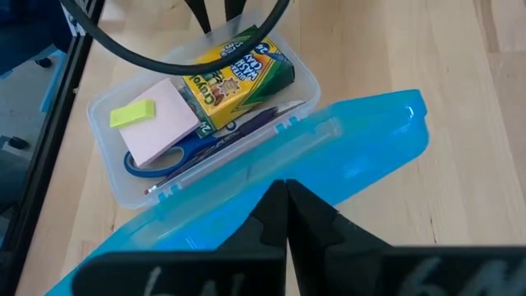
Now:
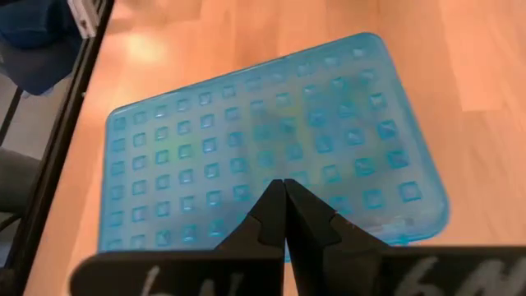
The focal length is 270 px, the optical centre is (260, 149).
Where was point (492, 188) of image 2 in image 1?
[412, 185]
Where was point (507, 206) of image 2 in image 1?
[420, 198]
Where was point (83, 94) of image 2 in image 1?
[75, 90]
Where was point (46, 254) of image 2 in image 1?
[44, 237]
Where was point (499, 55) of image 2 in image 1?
[424, 87]
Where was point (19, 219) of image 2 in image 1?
[12, 208]
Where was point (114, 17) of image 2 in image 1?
[105, 17]
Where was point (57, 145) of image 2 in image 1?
[51, 137]
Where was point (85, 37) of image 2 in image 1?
[74, 34]
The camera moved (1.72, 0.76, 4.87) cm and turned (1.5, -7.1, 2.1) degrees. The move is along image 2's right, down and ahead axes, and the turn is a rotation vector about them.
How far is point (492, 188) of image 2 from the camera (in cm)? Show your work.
Same point in image 1: (412, 185)
Lens distortion: small
Without the rotation = (412, 185) rotated by (-1.5, 7.1, -2.1) degrees = (462, 189)
Disparity in x = 462 - 492 = -30 px
Pixels from centre = 462 - 260 = 202 px
Depth = (focal length · move right - pixels from centre · move ahead) / disparity = (270 · 1.72 - 202 · 4.87) / (-30) = (464.4 - 983.74) / (-30) = -519.34 / (-30) = 17.3 cm
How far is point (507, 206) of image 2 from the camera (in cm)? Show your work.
Same point in image 1: (420, 198)
Lens distortion: small
Without the rotation = (420, 198) rotated by (-1.5, 7.1, -2.1) degrees = (472, 203)
Disparity in x = 472 - 507 = -35 px
Pixels from centre = 472 - 260 = 212 px
Depth = (focal length · move right - pixels from centre · move ahead) / disparity = (270 · 1.72 - 212 · 4.87) / (-35) = (464.4 - 1032.44) / (-35) = -568.04 / (-35) = 16.2 cm
